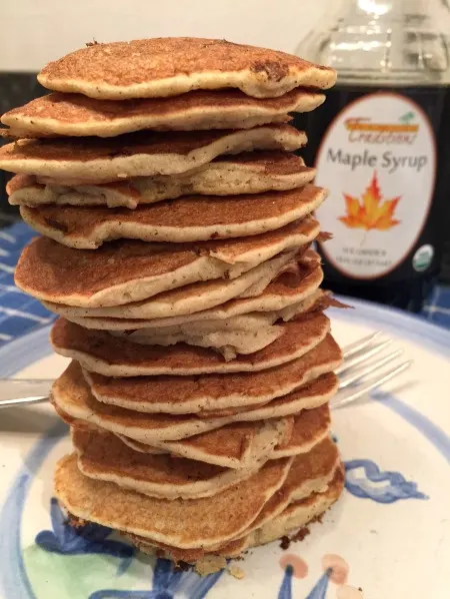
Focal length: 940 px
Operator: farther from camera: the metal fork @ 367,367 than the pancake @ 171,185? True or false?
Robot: True
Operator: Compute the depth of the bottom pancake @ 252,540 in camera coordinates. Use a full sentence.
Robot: In camera coordinates, the bottom pancake @ 252,540 has a depth of 32.7 centimetres.
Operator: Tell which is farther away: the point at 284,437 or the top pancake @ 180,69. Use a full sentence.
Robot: In this photo, of the point at 284,437 and the top pancake @ 180,69, the more distant one is the point at 284,437.
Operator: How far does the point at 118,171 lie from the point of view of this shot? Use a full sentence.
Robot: From where the picture was taken, the point at 118,171 is about 28.1 centimetres away.
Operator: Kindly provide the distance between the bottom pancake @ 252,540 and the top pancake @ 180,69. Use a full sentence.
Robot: The bottom pancake @ 252,540 and the top pancake @ 180,69 are 16.1 centimetres apart.
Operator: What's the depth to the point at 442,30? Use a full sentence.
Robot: The camera is separated from the point at 442,30 by 47.5 centimetres.
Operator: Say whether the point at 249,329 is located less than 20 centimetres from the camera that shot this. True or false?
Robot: False
